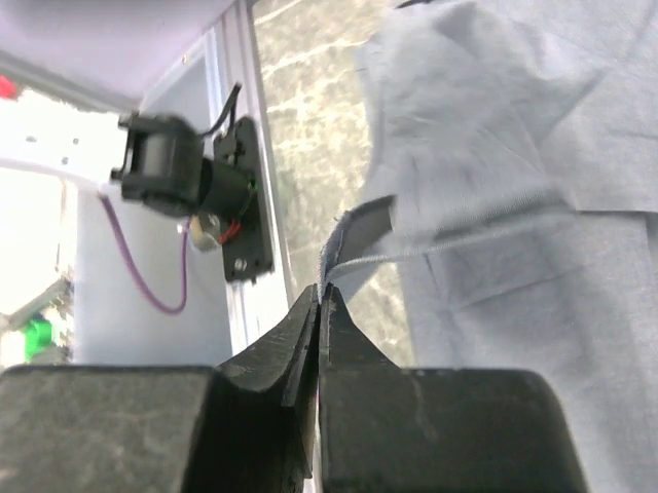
<question>From the camera, how far is the point at column 541, row 184?</question>
<answer>~27.3 centimetres</answer>
<question>distance camera the point at column 150, row 220</question>
<answer>~60.6 centimetres</answer>
<question>Quick one: depth of the point at column 454, row 366?</question>
<answer>~30.5 centimetres</answer>
<question>How far does the camera sit from the point at column 23, row 312?</question>
<answer>~78.6 centimetres</answer>
